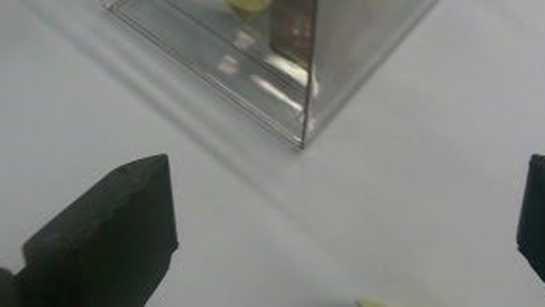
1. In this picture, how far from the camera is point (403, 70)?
Approximately 23.3 centimetres
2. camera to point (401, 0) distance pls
Approximately 21.7 centimetres
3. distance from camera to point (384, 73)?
Approximately 23.2 centimetres
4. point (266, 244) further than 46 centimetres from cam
No
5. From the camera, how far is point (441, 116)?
Approximately 21.7 centimetres
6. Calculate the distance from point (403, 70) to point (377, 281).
Approximately 12.3 centimetres
